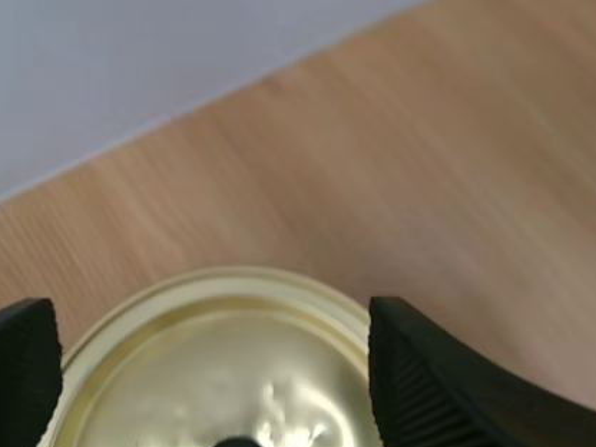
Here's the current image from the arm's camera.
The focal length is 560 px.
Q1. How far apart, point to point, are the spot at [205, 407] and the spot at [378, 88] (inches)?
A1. About 10.1 inches.

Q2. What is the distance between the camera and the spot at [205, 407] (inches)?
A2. About 9.1 inches.

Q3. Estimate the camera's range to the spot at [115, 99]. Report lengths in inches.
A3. About 12.9 inches.

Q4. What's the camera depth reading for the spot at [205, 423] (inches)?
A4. About 9.0 inches.

